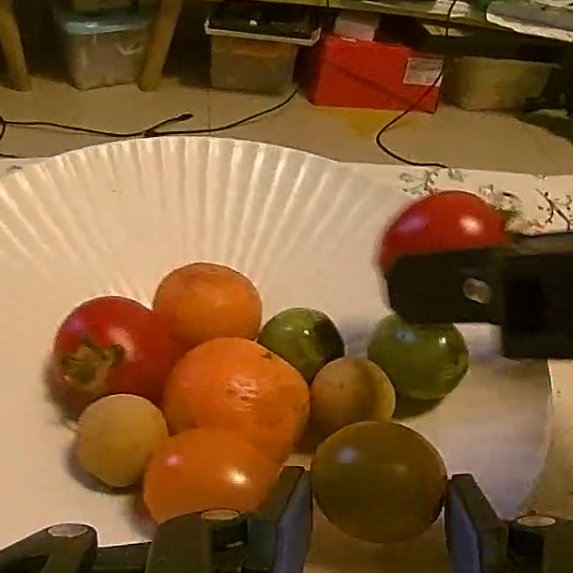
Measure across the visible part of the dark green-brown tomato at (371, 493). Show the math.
True size ~ 2.7 cm
Endpoints: (350, 536), (405, 426)
Apparent size = sqrt((405 - 350)**2 + (536 - 426)**2) = 123 px
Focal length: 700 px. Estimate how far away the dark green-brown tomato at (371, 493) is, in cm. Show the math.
Depth = focal length * true size / apparent size = 700 * 2.7 / 123 = 15.4 cm
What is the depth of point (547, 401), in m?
0.21
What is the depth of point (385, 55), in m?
1.12
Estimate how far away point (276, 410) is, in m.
0.19
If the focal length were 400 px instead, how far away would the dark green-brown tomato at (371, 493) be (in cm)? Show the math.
Depth = focal length * true size / apparent size = 400 * 2.7 / 123 = 8.8 cm
